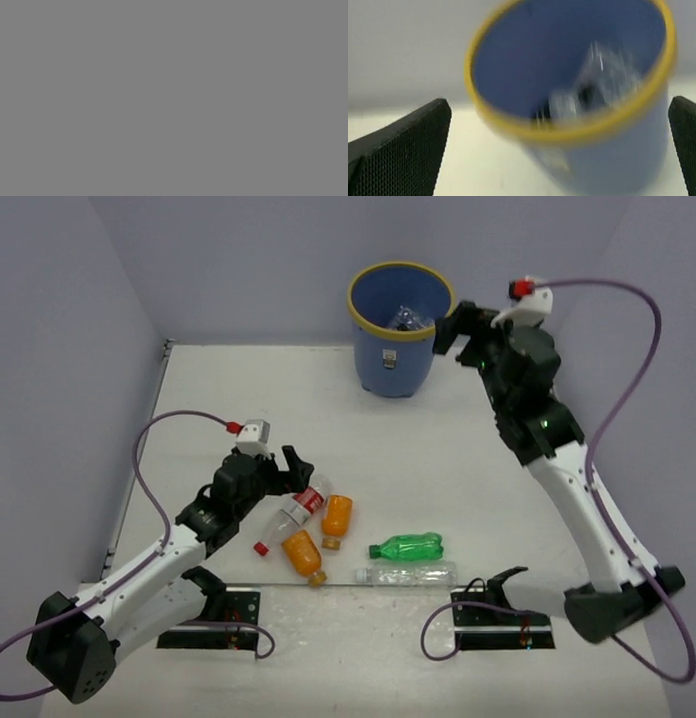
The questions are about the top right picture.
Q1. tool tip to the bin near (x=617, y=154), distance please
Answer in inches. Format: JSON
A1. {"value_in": 11.7}

